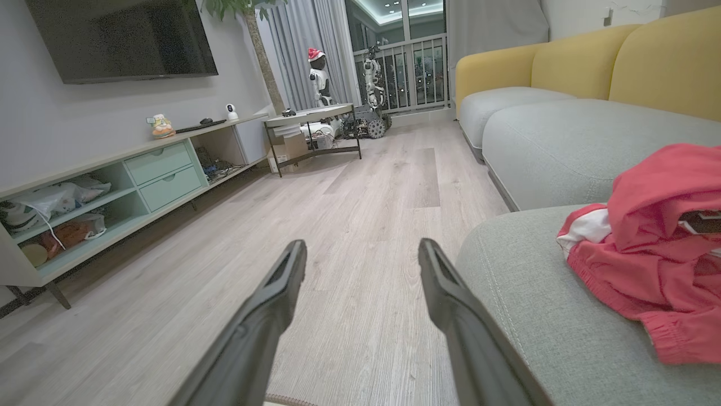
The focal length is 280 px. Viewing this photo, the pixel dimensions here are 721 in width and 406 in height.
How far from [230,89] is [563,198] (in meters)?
2.758

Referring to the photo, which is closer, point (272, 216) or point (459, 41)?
point (272, 216)

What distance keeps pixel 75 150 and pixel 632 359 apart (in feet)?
6.973

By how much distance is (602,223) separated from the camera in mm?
265

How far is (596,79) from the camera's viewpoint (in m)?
1.435

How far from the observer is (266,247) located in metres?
1.286

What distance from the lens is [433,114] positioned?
3.573 meters

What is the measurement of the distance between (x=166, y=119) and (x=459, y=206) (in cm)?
189.9

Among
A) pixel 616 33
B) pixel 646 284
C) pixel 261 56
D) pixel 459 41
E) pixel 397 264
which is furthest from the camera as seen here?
pixel 459 41

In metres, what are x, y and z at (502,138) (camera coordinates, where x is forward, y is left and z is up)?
(1.210, -0.617, 0.276)

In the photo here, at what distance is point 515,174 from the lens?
99.3cm

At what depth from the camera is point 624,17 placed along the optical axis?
164.3 cm

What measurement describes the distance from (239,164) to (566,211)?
7.282ft

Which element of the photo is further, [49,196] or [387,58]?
[387,58]

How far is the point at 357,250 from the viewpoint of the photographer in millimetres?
1128

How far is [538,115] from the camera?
45.48 inches

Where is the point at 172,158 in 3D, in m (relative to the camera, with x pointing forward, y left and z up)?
(1.597, 1.072, 0.252)

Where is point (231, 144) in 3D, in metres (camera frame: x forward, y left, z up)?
(2.170, 0.989, 0.454)

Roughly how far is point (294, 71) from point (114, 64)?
2.243 m

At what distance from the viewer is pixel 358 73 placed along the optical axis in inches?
145.25

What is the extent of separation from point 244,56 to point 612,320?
328.8 cm

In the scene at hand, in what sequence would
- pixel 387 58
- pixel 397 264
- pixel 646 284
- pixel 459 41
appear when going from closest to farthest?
1. pixel 646 284
2. pixel 397 264
3. pixel 459 41
4. pixel 387 58

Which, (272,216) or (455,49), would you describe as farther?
(455,49)
